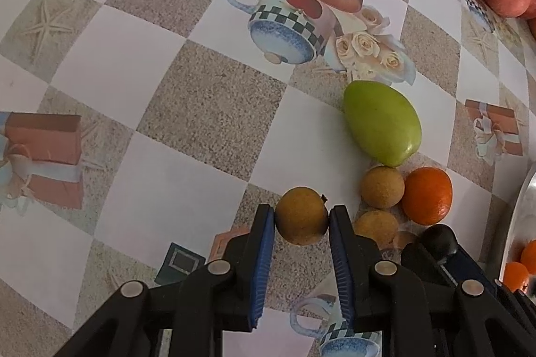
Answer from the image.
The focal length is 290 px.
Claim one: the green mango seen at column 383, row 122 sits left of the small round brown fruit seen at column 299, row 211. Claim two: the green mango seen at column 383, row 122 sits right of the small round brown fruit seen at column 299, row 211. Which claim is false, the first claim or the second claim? The first claim
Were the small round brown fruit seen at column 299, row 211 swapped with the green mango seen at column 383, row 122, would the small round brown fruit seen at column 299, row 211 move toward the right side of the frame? Yes
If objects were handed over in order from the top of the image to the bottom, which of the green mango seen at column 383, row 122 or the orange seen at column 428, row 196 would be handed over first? The green mango
